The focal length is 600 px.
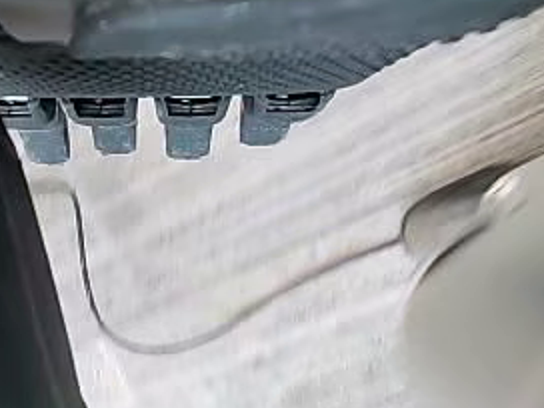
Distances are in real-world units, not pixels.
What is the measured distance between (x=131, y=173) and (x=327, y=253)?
0.234 metres

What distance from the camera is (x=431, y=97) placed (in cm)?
62.9

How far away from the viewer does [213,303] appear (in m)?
0.683

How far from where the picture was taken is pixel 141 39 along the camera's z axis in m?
0.062

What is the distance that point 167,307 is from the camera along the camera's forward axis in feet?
2.275

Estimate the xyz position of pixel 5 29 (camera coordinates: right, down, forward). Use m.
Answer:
(-0.027, -0.018, 0.060)

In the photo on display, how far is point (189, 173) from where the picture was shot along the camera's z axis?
673 mm

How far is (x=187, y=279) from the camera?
0.685 metres

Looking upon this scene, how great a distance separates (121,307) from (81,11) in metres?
0.682

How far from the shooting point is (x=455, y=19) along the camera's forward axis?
70 mm

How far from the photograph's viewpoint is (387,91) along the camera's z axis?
2.077 ft

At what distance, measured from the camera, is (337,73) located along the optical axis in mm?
91

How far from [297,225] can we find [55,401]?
593 millimetres

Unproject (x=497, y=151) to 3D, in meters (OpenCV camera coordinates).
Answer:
(0.200, -0.045, 0.623)

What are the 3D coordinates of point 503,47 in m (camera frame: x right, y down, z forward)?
(0.200, -0.137, 0.619)

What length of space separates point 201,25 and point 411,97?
1.939 feet
